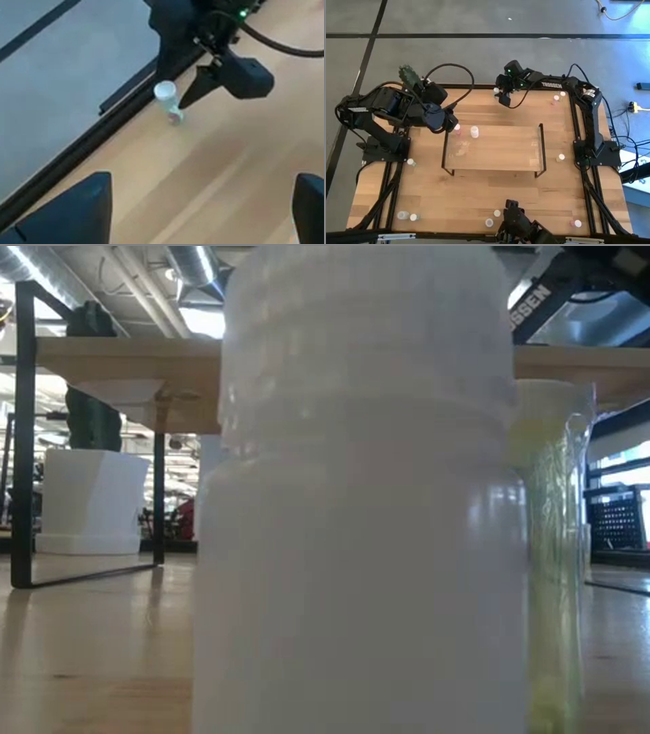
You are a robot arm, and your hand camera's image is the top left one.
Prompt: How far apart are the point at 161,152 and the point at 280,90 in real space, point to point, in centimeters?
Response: It comes to 18.3 centimeters.

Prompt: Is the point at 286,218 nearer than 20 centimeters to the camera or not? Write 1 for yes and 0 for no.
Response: 0

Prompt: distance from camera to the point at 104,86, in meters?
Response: Its depth is about 1.787 meters.

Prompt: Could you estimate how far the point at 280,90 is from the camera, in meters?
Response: It's about 0.603 meters away.

